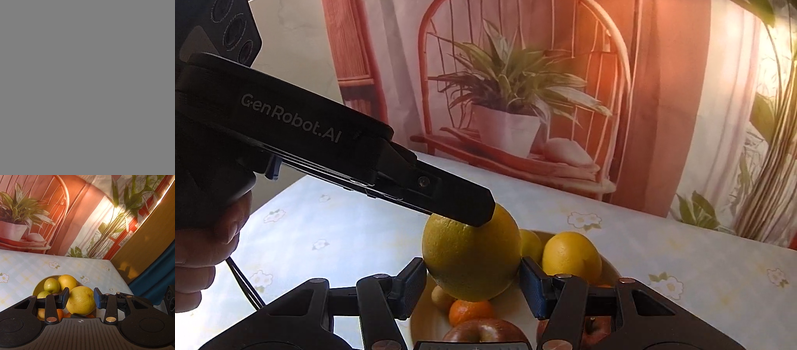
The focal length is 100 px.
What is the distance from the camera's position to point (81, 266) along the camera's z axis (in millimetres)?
447

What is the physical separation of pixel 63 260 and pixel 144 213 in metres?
0.584

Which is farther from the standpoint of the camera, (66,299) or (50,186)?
(50,186)

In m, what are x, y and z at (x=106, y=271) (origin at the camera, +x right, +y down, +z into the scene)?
(0.104, 0.050, 0.534)

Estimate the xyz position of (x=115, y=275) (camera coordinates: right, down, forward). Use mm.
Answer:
(160, 73, 558)

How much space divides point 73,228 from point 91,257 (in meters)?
0.276

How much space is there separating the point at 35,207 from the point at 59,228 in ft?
0.490

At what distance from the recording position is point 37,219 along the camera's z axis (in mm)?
337

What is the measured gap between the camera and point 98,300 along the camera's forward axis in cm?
10.7

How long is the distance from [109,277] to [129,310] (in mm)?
450

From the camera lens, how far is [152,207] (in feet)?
1.640

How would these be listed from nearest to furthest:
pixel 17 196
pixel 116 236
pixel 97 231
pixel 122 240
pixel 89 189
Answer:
pixel 17 196, pixel 89 189, pixel 97 231, pixel 116 236, pixel 122 240

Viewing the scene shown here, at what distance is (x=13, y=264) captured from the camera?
0.850 ft

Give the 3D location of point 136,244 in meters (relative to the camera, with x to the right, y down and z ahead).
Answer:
(0.373, -0.139, 0.690)

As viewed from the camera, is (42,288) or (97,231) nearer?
(42,288)

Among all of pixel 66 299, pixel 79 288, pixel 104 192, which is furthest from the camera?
pixel 104 192

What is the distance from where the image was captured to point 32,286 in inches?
10.02

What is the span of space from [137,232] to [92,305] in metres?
0.670

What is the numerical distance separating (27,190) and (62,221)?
0.202 metres

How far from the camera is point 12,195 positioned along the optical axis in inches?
8.46

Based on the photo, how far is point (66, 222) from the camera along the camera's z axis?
1.365ft

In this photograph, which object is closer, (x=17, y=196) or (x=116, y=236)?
(x=17, y=196)

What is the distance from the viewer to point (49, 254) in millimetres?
511
